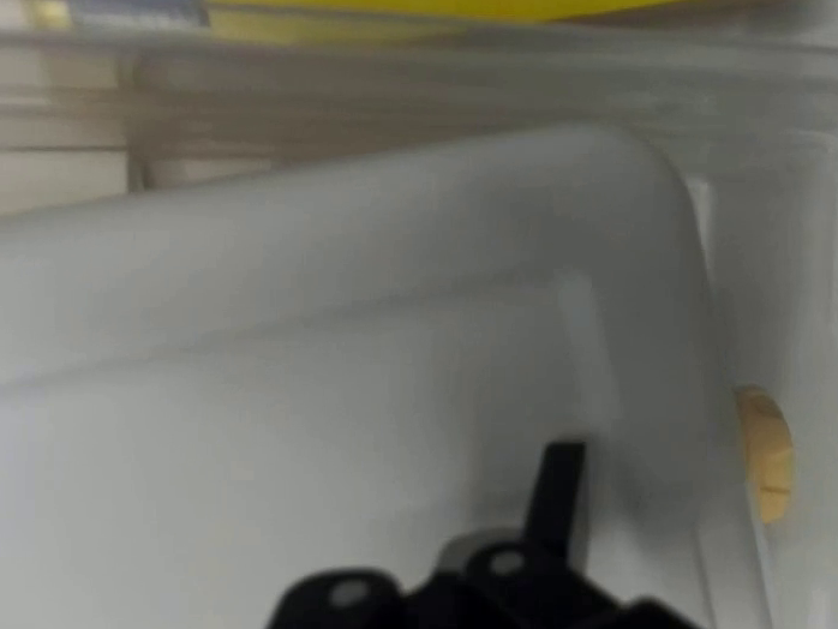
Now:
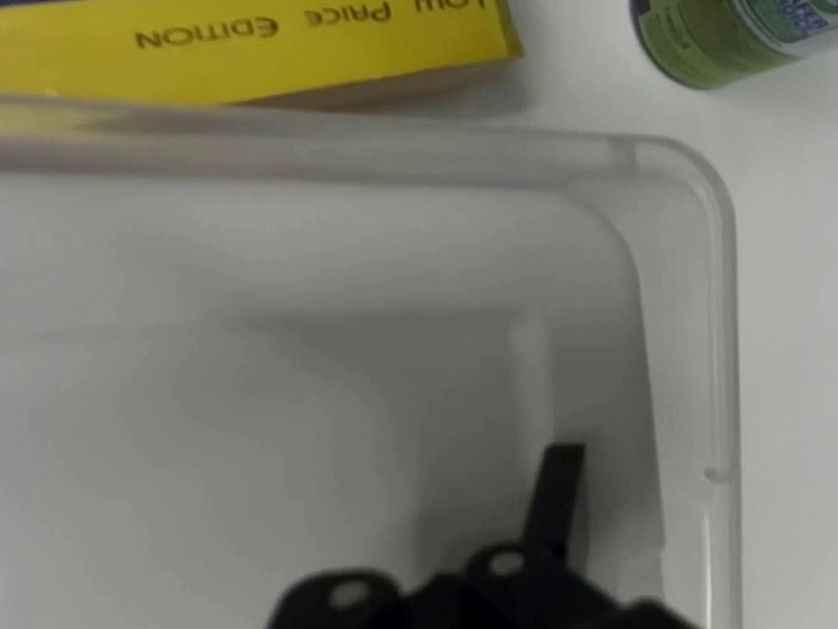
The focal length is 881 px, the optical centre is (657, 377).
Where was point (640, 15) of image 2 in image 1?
out of view
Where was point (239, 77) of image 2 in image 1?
out of view
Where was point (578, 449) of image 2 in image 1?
on the gripper
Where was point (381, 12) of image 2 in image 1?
out of view
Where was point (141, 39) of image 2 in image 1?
out of view
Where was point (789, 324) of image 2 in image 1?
out of view
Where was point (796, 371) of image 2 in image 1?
out of view
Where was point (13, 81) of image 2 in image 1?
out of view
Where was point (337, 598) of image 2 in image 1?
on the gripper
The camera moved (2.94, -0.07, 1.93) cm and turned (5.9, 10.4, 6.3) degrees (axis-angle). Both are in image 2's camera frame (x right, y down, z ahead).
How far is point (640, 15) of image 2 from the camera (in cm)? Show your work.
Match in image 1: out of view, so can't triangulate
Depth by eye ≈ 28.0 cm
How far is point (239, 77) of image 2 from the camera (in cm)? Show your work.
Match in image 1: out of view, so can't triangulate
Depth by eye ≈ 19.0 cm
